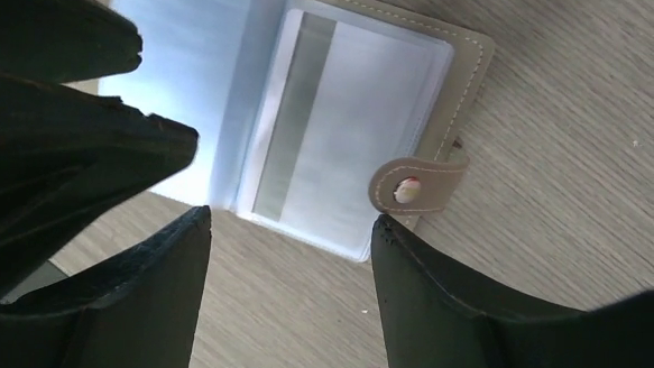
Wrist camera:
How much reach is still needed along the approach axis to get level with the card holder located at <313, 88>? Roughly 1.9 inches.
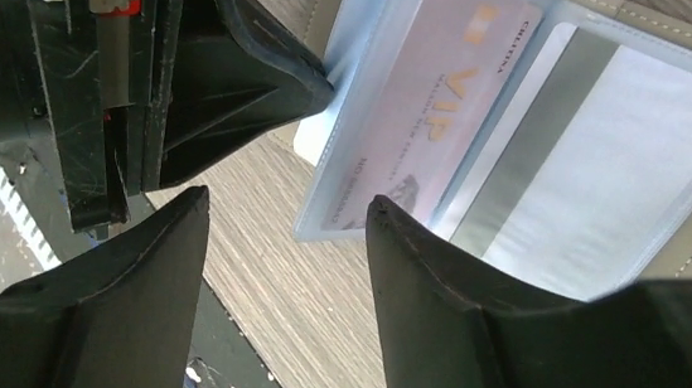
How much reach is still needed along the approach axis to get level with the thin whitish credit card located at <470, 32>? Roughly 2.1 inches.
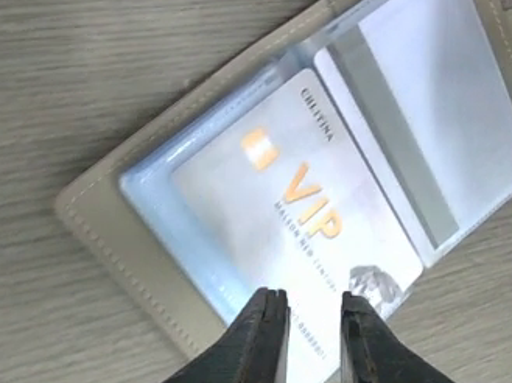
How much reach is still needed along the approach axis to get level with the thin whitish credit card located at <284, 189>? Roughly 1.9 inches.
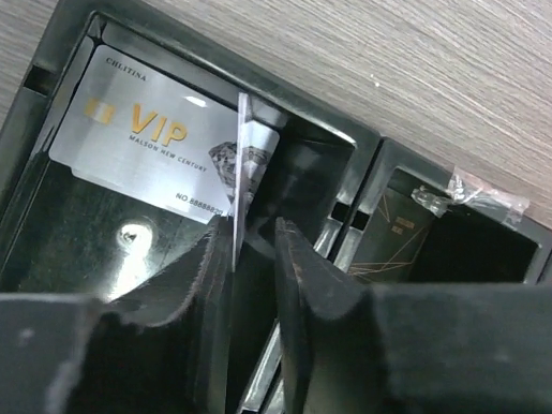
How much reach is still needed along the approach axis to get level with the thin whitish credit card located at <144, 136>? Roughly 2.2 inches.
